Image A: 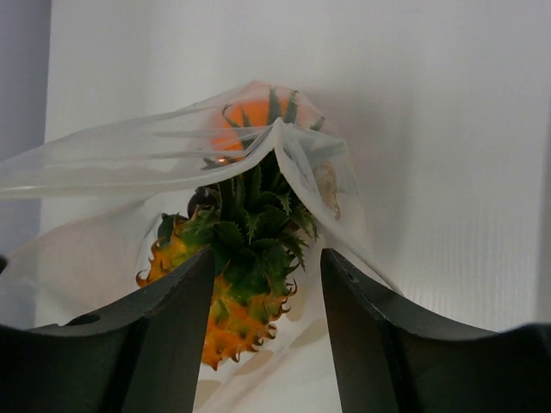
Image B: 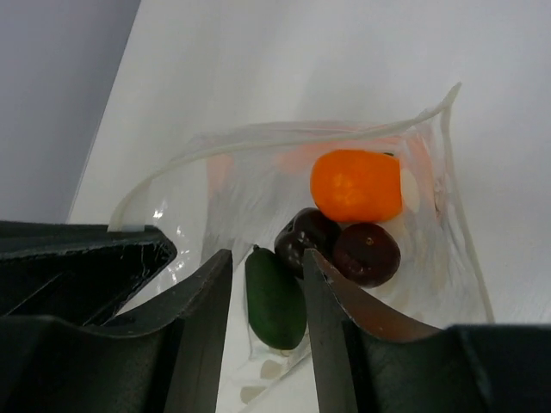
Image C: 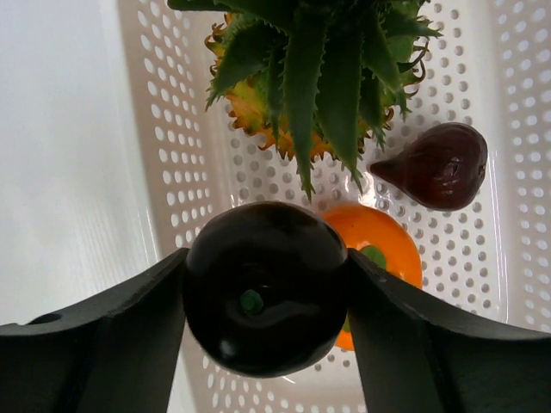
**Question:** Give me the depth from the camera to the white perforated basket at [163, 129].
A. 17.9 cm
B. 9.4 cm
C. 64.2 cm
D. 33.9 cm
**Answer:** A

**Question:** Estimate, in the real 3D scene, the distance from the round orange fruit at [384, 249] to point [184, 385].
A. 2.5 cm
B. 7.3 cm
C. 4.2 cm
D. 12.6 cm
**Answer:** D

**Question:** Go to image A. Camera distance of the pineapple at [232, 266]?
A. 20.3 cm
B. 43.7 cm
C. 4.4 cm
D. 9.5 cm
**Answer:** A

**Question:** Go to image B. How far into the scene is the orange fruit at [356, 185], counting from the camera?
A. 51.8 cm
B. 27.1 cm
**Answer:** B

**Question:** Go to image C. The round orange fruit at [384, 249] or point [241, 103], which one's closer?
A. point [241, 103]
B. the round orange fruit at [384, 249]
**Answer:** A

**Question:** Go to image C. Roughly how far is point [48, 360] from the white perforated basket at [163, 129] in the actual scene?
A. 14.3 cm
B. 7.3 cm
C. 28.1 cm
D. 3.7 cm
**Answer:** A

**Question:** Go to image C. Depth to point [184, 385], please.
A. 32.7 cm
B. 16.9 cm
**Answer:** B

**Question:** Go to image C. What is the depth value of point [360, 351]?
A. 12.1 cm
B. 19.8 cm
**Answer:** A

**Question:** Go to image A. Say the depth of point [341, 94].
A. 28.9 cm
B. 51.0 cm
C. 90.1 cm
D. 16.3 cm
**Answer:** A

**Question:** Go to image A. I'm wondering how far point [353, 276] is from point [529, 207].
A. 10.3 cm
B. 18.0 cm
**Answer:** B

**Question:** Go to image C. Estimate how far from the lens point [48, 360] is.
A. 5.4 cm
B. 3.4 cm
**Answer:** A

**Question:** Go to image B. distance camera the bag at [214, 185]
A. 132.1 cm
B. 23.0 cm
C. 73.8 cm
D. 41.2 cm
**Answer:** D

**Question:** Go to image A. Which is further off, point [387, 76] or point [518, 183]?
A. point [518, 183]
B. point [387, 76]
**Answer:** B

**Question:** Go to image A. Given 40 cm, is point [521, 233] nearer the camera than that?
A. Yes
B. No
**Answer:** A

